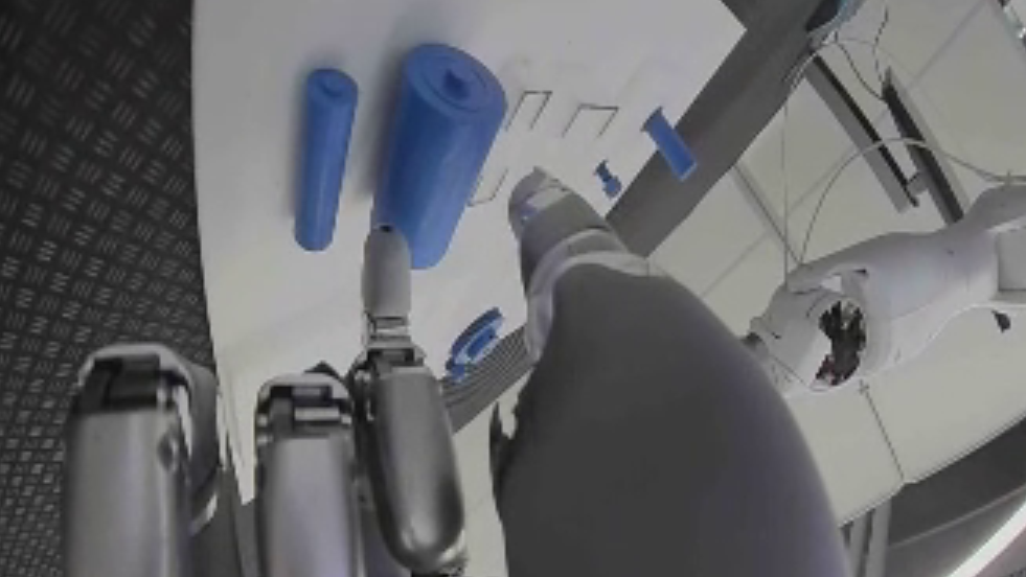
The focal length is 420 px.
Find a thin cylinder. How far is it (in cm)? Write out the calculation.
Location: (324, 152)
Edges: (318, 250), (331, 68)
Span in the image = sqrt((331 - 318)^2 + (250 - 68)^2) = 182 px
Actual span: about 4.9 cm
Distance = focal length * actual span / span in the image = 420 * 4.9 / 182 = 11.3 cm
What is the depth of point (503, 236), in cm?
28.0
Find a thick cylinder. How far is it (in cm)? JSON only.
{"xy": [437, 145], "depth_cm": 11.6}
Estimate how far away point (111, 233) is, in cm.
9.2
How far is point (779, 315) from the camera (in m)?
0.35
